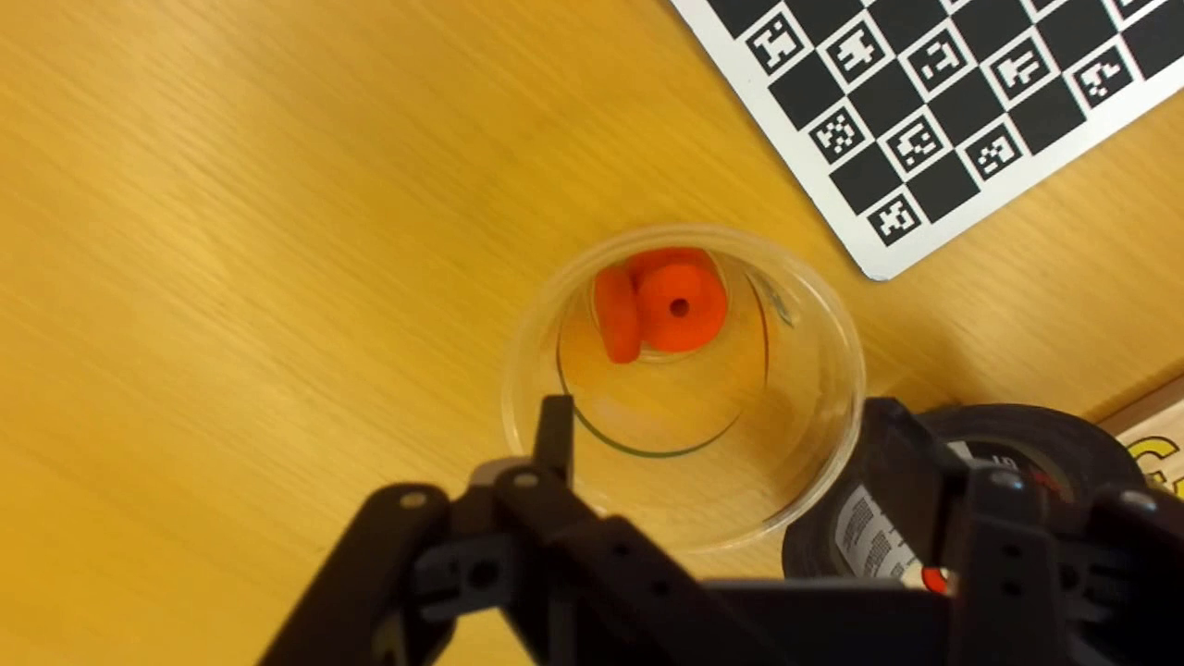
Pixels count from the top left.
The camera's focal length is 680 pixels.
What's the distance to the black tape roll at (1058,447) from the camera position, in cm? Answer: 23.7 centimetres.
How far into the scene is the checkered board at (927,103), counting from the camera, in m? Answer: 0.244 metres.
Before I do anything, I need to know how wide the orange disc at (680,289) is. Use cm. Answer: 3.4 centimetres.
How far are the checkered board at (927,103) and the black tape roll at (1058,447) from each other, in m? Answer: 0.130 metres.
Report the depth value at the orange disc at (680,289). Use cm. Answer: 25.4 centimetres.
